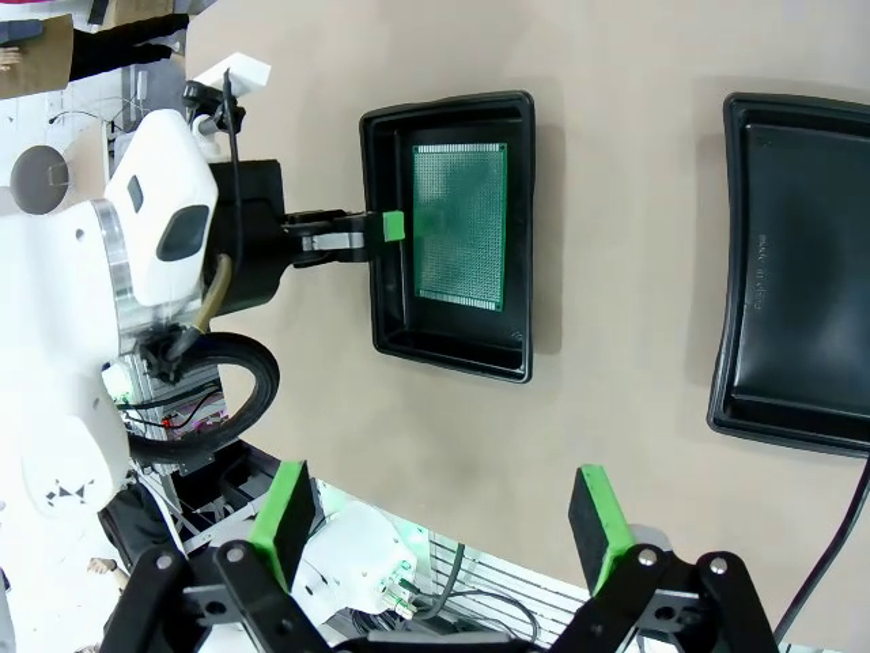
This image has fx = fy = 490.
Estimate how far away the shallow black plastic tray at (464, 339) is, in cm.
34.9
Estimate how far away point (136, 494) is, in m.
1.465
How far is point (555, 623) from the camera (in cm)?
60.1
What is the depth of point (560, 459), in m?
0.358
